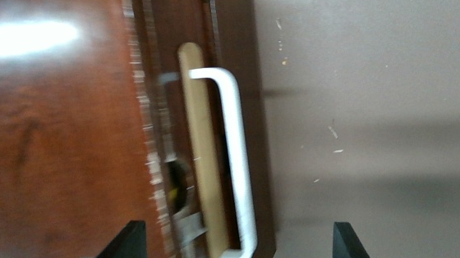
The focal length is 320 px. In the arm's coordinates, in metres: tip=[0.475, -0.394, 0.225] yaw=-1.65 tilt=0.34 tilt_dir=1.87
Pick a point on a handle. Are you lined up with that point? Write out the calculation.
Handle: at (233, 257)
Where the gripper would land: (313, 120)
Error right in the image: about -0.036 m
Error up in the image: about -0.074 m
Image right, in the arm's axes = (cos(yaw), sin(yaw)) = (cos(-1.65), sin(-1.65)) = (-0.079, -0.997)
Image up, in the arm's axes = (-sin(yaw), cos(yaw)) = (0.997, -0.079)
Move = error right * image right + error up * image up = -0.036 * (-0.079, -0.997) + (-0.074) * (0.997, -0.079) = (-0.071, 0.042) m
Target = tip + move = (0.475, -0.394) + (-0.071, 0.042) = (0.404, -0.352) m
Length of the move = sqrt((-0.071)^2 + 0.042^2) = 0.082 m
Lined up (within 0.02 m)? 0.082 >= 0.02, so no
